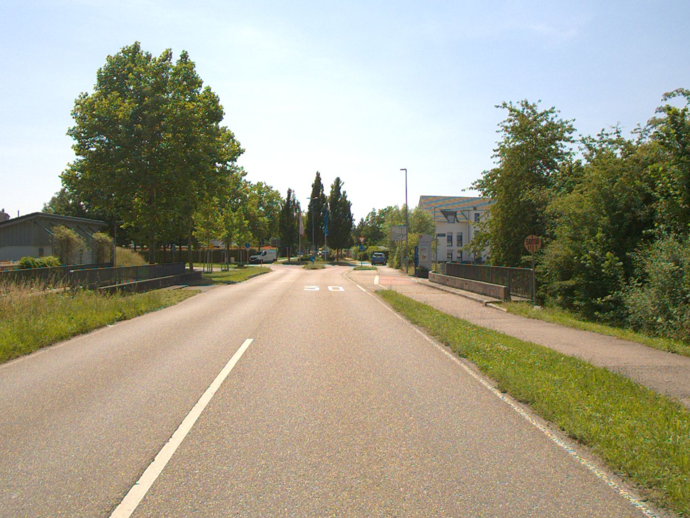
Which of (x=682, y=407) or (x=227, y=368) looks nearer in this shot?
(x=682, y=407)

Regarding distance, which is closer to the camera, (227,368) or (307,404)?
(307,404)

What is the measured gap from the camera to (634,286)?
1767 centimetres

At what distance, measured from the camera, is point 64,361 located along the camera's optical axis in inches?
397

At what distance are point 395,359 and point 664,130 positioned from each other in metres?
12.1

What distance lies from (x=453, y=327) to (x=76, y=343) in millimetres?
6806

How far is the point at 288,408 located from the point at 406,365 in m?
3.05

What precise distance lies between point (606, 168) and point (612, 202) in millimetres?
1018

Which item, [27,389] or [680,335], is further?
[680,335]

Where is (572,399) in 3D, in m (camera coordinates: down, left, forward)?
(1.28, -2.17, 7.03)

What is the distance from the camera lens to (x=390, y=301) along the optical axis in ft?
72.2

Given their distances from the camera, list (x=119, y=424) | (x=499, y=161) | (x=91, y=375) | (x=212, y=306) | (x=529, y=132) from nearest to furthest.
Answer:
(x=119, y=424), (x=91, y=375), (x=212, y=306), (x=529, y=132), (x=499, y=161)

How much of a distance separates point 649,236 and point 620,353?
8.97m

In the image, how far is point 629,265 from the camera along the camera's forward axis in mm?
19680

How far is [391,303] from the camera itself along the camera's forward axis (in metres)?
21.2

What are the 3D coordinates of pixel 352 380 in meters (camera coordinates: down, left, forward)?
(1.36, -0.09, 8.66)

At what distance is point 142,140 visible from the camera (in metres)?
38.1

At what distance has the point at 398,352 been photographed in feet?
36.2

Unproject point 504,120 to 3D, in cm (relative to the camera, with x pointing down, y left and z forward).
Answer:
(-644, -780, 3583)

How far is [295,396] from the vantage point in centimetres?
763

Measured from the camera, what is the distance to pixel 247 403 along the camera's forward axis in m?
7.20

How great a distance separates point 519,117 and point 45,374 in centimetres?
3036

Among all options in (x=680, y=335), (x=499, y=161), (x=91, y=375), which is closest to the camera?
(x=91, y=375)
